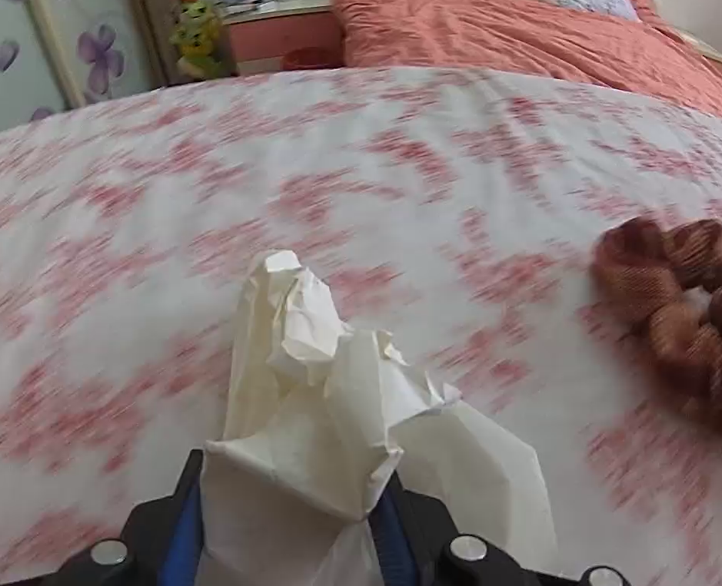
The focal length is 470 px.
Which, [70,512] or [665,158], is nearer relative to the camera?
[70,512]

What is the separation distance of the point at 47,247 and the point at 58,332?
67 mm

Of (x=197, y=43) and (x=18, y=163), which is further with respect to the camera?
(x=197, y=43)

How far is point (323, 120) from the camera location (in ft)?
0.873

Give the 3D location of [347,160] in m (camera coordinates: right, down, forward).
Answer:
(-0.006, -0.067, 0.233)

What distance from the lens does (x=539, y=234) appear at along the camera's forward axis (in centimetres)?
19.4

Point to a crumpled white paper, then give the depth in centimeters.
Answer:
(331, 402), 9.6 centimeters

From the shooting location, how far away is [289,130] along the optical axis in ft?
0.848

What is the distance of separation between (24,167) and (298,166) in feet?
0.696

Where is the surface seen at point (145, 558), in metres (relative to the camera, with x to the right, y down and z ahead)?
(-0.037, 0.047, 0.068)

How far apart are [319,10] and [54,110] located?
0.987m

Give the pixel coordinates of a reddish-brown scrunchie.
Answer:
(700, 317)

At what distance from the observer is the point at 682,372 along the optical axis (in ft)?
0.413

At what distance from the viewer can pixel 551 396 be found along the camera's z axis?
14.1 cm

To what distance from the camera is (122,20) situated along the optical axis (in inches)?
60.01

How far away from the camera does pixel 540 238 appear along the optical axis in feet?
0.630

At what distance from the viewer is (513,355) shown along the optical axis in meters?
0.152

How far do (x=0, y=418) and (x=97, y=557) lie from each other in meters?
0.113

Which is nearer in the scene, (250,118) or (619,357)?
(619,357)
